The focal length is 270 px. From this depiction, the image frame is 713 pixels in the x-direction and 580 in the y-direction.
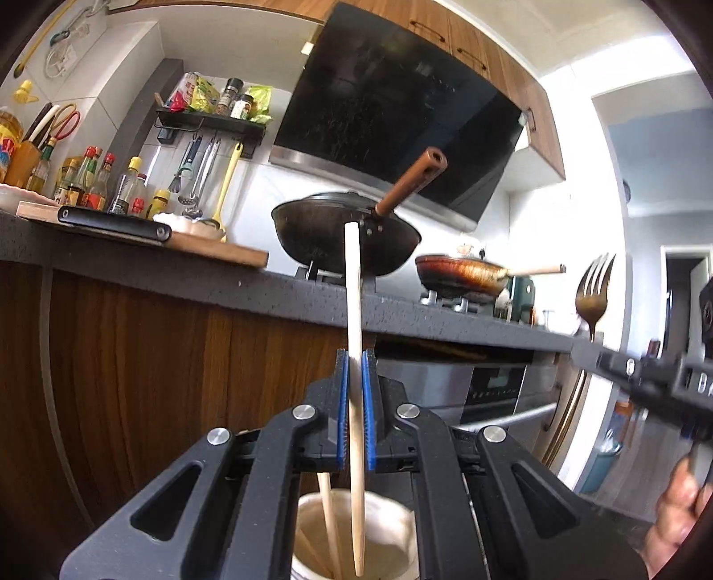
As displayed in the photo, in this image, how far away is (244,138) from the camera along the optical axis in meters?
0.753

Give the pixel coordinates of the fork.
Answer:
[592, 295]

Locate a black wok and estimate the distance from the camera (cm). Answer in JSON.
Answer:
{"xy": [316, 232], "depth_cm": 52.5}

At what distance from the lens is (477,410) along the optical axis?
0.455 meters

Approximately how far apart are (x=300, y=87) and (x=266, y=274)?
2.423ft

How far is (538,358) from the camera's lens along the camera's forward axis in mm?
629

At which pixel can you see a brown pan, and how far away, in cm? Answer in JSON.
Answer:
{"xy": [459, 275], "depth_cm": 72.6}

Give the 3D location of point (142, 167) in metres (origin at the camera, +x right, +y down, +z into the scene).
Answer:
(-0.715, -0.426, 0.653)

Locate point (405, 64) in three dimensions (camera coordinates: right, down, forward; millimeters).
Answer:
(177, -765, 675)

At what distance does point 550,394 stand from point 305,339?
0.699 m

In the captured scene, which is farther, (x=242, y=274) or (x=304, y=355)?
(x=304, y=355)

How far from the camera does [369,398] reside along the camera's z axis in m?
0.086

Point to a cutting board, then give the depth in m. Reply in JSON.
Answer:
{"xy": [215, 249], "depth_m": 0.231}

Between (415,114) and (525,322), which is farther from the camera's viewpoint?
(525,322)

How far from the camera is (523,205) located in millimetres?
1223

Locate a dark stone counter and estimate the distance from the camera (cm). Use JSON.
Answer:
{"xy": [201, 281], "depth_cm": 25.4}

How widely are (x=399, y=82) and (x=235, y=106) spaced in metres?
0.542

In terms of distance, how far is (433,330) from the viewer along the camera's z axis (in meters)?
0.365

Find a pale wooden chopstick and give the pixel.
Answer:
(352, 290)

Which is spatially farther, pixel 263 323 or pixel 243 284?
pixel 263 323

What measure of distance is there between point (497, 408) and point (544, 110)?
1.447 meters

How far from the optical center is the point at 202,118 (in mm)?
634

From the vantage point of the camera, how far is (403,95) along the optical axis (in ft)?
2.445
